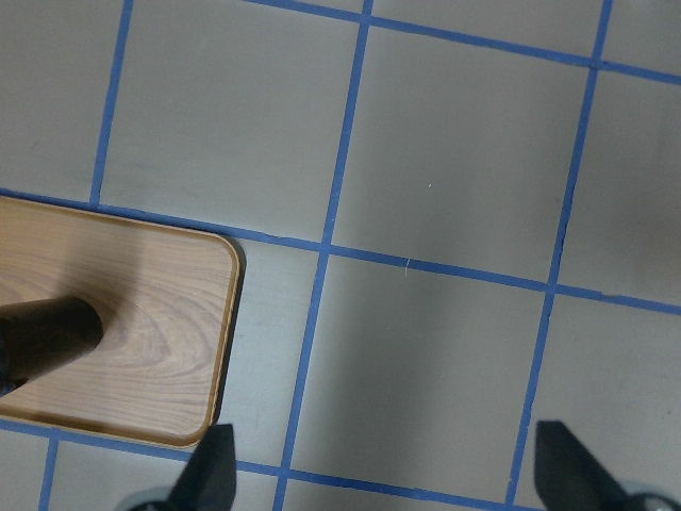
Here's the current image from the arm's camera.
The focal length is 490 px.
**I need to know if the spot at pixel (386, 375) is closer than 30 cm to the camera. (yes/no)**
no

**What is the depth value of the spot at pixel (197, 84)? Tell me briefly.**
Somewhere near 50.5 cm.

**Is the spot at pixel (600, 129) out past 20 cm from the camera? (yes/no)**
yes

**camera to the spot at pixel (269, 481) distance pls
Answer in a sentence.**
It's 51.6 cm away.

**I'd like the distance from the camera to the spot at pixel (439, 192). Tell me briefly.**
Looks like 51.4 cm.

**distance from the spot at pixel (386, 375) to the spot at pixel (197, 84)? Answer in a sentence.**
They're about 35.9 cm apart.

